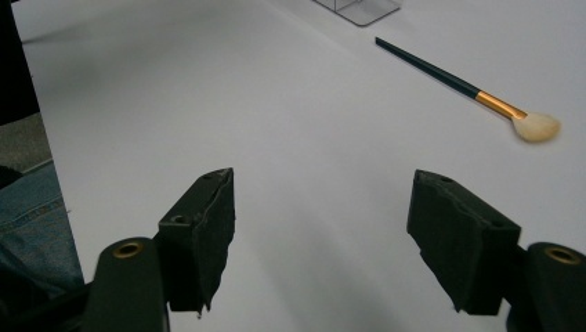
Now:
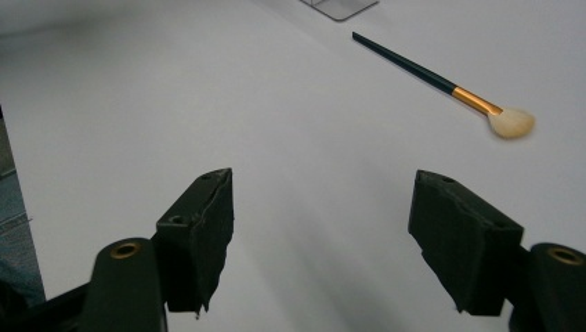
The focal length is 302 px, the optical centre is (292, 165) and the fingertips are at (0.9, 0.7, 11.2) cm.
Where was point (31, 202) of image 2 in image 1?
[68, 194]
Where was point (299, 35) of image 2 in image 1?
[322, 39]
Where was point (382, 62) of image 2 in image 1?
[404, 67]
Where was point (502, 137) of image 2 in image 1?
[526, 141]
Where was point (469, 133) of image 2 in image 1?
[492, 137]
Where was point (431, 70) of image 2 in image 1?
[454, 74]
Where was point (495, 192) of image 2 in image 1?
[520, 194]
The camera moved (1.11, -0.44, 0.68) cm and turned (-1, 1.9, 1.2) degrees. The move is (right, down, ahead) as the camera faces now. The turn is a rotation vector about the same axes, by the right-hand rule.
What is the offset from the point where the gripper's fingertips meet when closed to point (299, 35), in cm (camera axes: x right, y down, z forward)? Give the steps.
In image 1: (322, 39)
Lens distortion: small, but there's too little parallax to triangulate reliably
Depth ≈ 29.2 cm
Right of the camera ≈ 0.6 cm
Down from the camera ≈ -12.7 cm
Offset = (right, down, depth) - fingertips = (0.6, -12.7, 29.2) - (0.9, 0.7, 11.2) = (-0.3, -13.4, 18.0) cm
Would the fingertips close on that exact spot? no
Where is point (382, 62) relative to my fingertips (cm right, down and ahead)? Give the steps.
In image 1: (404, 67)
Lens distortion: small
Without the rotation = (404, 67) rotated by (1, -1.9, -1.2) degrees = (391, 60)
Shift in x = 391 - 382 = 9 px, too small to triangulate
Depth ≈ 25.6 cm
Right of the camera = (x - centre x) * depth / focal length = (382 - 292) * 25.6 / 302 = 7.6 cm
Down from the camera = (y - centre y) * depth / focal length = (62 - 165) * 25.6 / 302 = -8.7 cm
Offset = (right, down, depth) - fingertips = (7.6, -8.7, 25.6) - (0.9, 0.7, 11.2) = (6.7, -9.4, 14.4) cm
Would the fingertips close on that exact spot? no
